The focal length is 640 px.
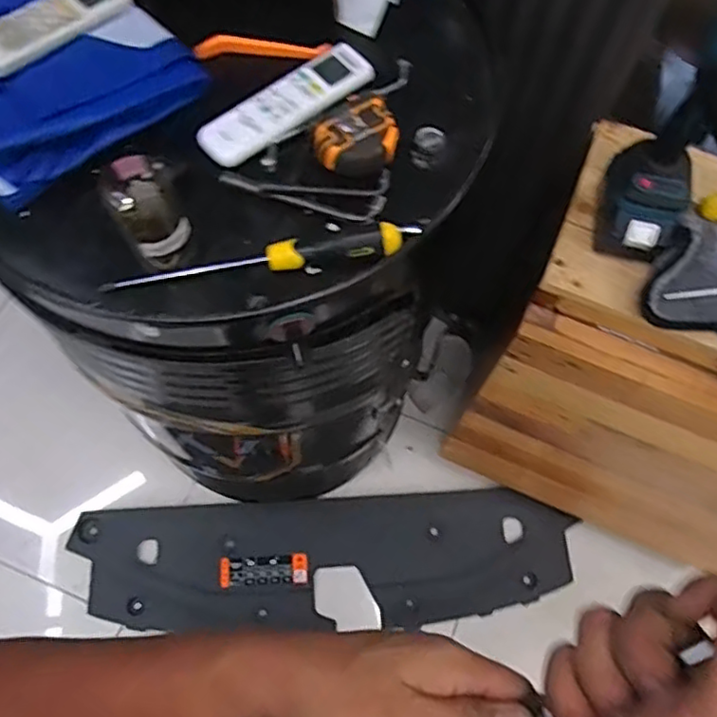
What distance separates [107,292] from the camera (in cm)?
54.3

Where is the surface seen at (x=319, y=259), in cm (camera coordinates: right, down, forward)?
(-3.4, -8.5, 54.8)

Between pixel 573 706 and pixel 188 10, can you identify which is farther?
pixel 188 10

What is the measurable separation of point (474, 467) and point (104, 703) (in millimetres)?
1067

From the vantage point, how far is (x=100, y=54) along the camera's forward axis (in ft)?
1.994

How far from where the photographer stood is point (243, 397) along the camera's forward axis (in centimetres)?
74.0

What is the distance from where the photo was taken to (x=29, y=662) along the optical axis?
295mm

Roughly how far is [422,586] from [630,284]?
0.786 metres

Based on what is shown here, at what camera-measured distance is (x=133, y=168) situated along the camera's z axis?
1.654 ft

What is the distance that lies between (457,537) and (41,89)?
1.076 meters

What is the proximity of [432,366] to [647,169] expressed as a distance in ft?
2.709

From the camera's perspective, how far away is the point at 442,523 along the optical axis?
1.332m

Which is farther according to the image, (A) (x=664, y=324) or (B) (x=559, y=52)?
(B) (x=559, y=52)

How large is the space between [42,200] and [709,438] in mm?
827

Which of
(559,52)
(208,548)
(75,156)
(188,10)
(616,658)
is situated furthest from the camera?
(208,548)

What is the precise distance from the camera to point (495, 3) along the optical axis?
0.776 m

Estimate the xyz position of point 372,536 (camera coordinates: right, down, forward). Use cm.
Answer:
(2.8, 36.8, 132.1)

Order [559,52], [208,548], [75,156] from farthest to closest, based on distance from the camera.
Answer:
[208,548], [559,52], [75,156]

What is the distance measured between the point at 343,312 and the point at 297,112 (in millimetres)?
190

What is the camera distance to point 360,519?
134.3 cm

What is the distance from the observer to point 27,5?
61.9 cm

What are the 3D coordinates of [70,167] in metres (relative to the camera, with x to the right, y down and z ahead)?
(-0.257, -0.171, 0.571)

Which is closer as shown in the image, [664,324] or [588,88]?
[664,324]
